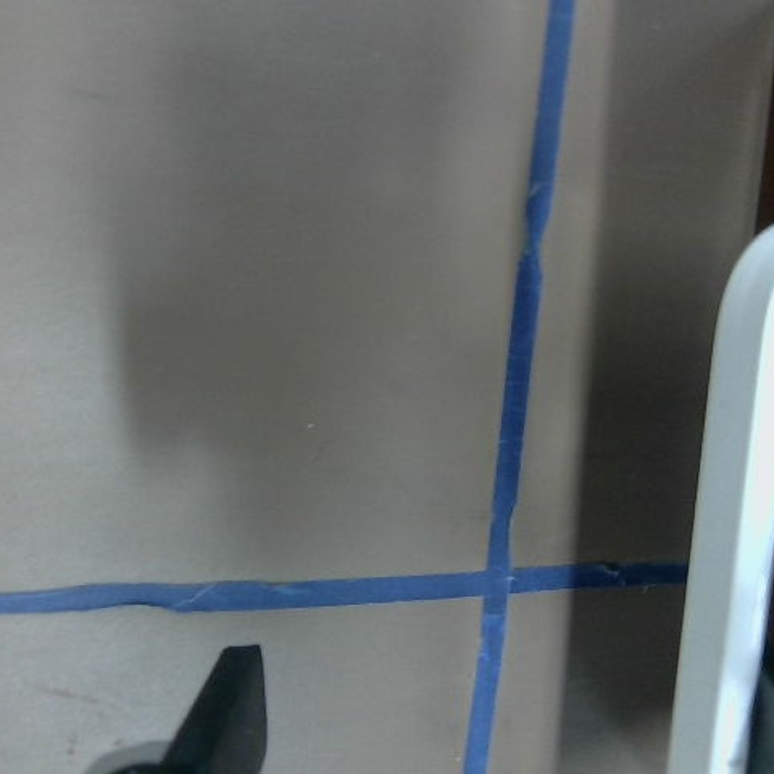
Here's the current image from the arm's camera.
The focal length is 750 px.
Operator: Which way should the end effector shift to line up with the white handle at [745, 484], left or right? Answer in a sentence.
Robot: Relative to the gripper, the white handle at [745, 484] is on the right.
